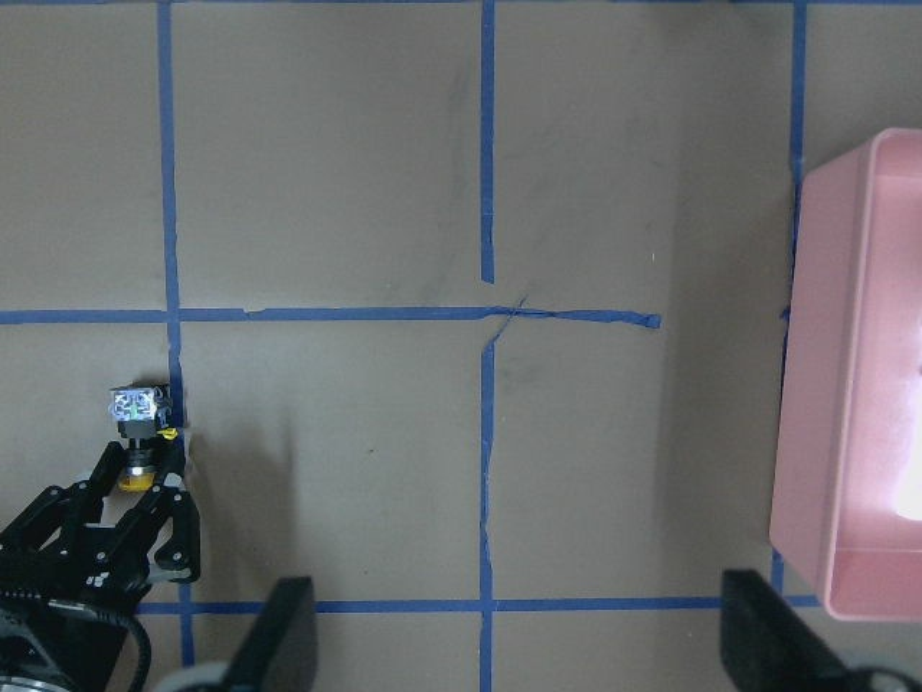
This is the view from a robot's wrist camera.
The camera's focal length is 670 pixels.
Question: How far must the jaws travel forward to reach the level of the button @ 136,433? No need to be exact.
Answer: around 33 centimetres

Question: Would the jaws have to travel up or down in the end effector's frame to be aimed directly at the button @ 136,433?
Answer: down

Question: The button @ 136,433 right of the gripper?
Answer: no

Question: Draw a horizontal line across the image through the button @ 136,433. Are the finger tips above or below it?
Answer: below

